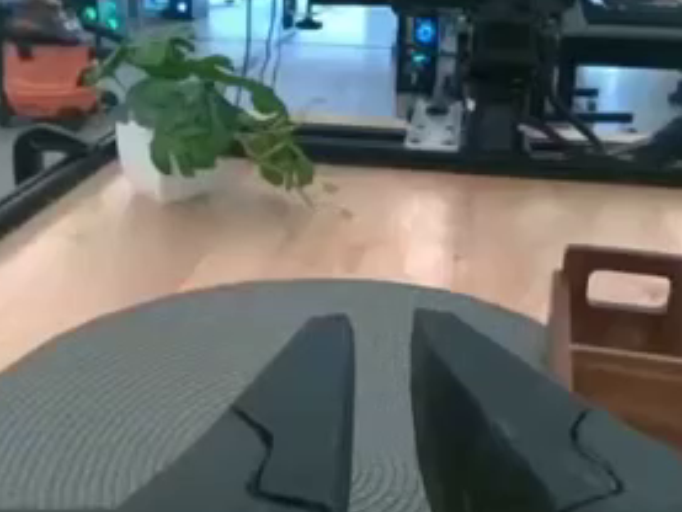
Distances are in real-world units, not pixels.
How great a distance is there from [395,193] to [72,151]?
0.904ft

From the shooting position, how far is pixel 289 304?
0.485 m

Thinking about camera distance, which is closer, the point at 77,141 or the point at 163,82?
the point at 163,82

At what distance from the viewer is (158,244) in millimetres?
558

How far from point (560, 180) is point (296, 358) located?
0.645 meters

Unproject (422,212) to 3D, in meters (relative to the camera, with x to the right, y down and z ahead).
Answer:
(0.062, -0.034, 0.626)

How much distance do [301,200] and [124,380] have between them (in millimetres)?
269

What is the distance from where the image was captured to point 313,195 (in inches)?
25.70

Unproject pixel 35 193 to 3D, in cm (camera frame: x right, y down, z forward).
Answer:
(-23.4, -4.8, 59.5)

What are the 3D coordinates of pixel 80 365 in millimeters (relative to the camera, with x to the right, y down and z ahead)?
(-137, 57, 417)

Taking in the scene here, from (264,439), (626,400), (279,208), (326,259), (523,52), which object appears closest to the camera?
(264,439)

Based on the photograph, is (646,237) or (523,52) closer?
(646,237)

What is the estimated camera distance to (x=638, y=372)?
37.7 cm

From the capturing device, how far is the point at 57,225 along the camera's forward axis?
1.899 feet

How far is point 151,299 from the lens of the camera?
48.7cm

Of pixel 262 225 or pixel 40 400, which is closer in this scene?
pixel 40 400

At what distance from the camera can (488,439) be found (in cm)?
7.6

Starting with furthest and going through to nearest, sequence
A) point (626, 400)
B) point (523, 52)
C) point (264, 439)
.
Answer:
1. point (523, 52)
2. point (626, 400)
3. point (264, 439)

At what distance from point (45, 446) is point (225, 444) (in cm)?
32.2

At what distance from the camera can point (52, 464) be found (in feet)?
1.146

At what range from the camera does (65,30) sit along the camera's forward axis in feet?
10.174

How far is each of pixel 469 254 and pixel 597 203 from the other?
0.157m
